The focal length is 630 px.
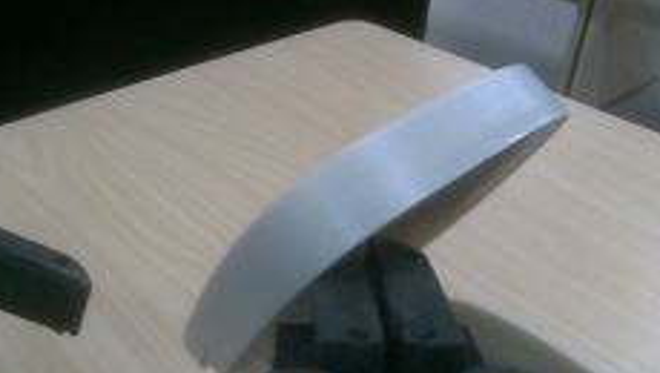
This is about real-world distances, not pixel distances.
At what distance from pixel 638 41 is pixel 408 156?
2.064 meters

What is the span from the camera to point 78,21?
2.636 ft

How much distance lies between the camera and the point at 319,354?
77mm

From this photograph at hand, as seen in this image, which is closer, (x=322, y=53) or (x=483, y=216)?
(x=483, y=216)

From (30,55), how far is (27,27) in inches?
1.34

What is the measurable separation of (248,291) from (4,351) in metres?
0.222

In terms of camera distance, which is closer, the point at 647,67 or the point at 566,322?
the point at 566,322

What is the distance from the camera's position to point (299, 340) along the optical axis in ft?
0.281

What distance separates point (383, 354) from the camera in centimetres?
7.8

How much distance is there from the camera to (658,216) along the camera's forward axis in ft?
1.219

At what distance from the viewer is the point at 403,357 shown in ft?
0.249

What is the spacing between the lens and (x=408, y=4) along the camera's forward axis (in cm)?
130.0

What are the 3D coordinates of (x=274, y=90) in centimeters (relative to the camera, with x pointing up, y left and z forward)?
(7.4, 4.4, 49.9)

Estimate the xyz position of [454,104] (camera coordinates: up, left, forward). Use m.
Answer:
(0.012, -0.019, 0.099)

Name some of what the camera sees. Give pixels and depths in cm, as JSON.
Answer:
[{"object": "lid", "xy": [374, 210], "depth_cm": 9.5}]

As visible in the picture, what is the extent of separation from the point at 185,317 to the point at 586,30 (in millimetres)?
1643

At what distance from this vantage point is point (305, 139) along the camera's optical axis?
0.438 meters

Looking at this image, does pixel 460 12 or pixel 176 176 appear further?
pixel 460 12
